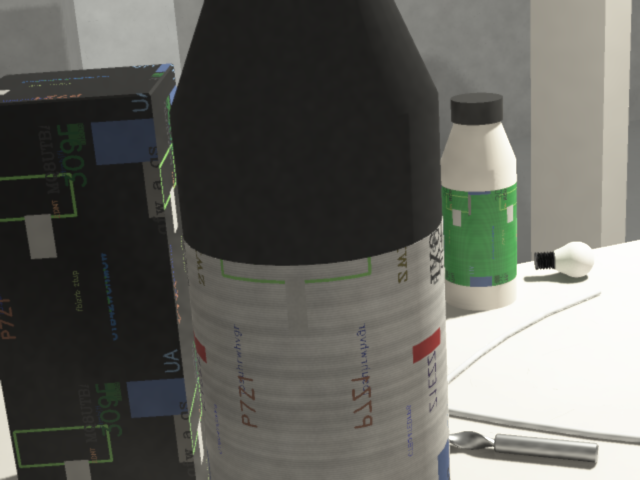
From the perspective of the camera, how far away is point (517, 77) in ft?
12.864

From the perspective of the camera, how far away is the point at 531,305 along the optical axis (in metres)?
0.623

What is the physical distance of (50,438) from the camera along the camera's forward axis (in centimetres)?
40.4

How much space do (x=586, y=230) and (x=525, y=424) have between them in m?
1.336

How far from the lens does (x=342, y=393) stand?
283mm

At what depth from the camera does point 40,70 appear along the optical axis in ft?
10.901

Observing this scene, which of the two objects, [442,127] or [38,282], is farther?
[442,127]

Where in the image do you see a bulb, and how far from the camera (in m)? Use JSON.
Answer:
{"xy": [567, 259], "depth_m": 0.652}

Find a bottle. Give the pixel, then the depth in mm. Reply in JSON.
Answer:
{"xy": [479, 206], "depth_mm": 600}

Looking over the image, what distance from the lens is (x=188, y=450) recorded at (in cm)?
40.6

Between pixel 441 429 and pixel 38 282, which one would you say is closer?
pixel 441 429

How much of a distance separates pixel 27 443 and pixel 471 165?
302 millimetres

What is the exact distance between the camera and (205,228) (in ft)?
0.922

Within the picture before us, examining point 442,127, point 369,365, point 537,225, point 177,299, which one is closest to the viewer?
point 369,365

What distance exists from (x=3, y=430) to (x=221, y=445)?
250mm

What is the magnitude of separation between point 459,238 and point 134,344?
0.885 feet

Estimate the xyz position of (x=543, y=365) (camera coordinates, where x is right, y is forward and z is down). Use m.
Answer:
(0.117, 0.545, 0.066)

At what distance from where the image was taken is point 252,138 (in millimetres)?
262

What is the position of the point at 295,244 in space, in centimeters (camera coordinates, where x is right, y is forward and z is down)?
(-0.6, 26.9, 0.1)
